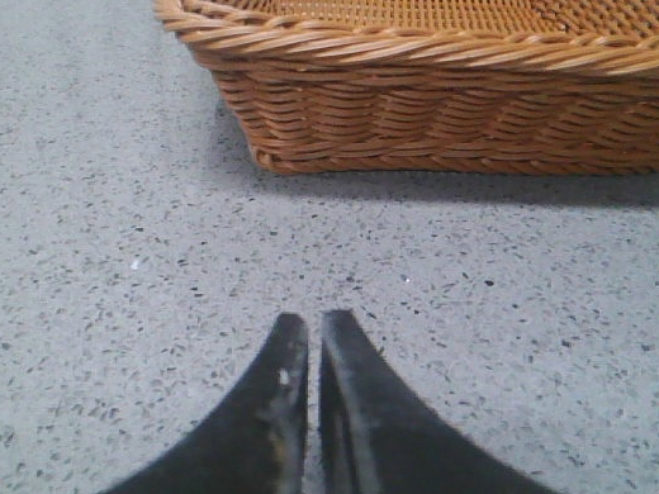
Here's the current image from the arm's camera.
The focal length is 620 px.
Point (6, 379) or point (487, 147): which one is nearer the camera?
point (6, 379)

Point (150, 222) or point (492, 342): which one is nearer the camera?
point (492, 342)

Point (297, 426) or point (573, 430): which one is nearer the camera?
point (297, 426)

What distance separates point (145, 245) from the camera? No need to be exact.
0.21 metres

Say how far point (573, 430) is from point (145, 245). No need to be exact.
0.14 metres

